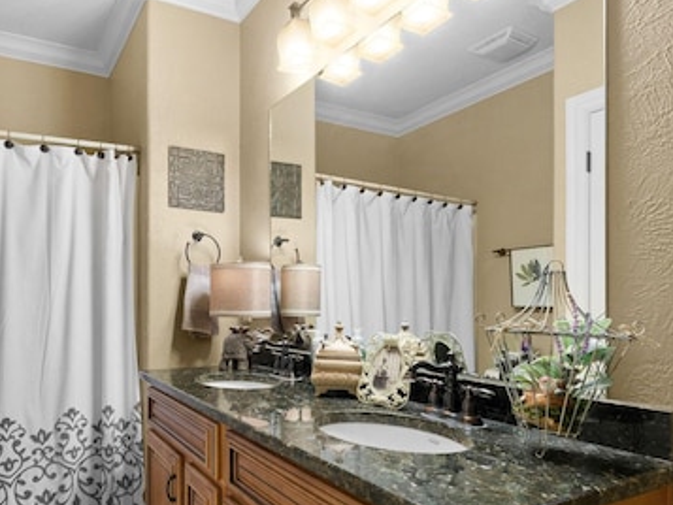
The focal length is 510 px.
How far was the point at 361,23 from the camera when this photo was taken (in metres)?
1.94

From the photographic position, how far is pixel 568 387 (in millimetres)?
1109

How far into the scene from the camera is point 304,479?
989 mm

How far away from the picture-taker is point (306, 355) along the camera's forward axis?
200 cm

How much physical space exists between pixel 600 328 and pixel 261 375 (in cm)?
129

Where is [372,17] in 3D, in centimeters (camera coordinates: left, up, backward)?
(-10, 79, -189)

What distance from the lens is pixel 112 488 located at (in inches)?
83.4

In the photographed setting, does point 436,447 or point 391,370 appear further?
point 391,370

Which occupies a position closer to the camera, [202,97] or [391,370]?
[391,370]

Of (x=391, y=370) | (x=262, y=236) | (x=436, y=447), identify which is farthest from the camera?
(x=262, y=236)

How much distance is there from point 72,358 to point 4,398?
0.32 m

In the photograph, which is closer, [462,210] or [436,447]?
[436,447]

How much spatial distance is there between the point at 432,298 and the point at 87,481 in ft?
5.63

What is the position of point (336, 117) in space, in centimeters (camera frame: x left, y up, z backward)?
(2, 49, -201)

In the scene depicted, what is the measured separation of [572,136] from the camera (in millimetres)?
1305

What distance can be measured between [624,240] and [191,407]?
1.17 meters

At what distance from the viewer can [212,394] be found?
1.53 m

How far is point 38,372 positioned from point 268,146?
144cm

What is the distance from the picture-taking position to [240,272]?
202 centimetres

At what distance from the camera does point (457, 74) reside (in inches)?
63.3

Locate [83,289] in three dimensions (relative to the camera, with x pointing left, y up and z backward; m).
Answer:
(1.15, -0.16, -2.16)

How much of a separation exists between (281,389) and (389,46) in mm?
1196

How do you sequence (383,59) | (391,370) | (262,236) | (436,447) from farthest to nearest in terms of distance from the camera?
(262,236) > (383,59) > (391,370) > (436,447)
